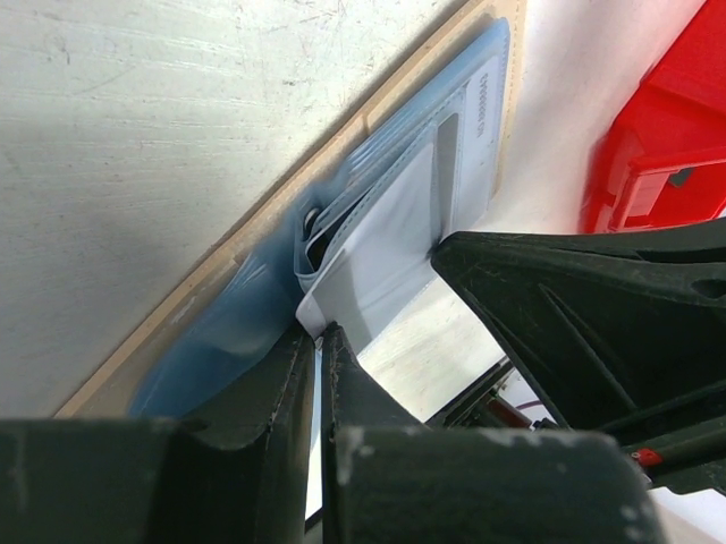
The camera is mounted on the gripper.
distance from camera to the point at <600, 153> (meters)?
0.35 m

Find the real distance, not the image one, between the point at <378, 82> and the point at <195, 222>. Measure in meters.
0.05 m

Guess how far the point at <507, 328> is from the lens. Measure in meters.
0.17 m

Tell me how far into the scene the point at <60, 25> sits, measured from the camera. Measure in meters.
0.06 m

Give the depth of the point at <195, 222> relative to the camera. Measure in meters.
0.10 m

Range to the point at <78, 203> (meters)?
0.08 m

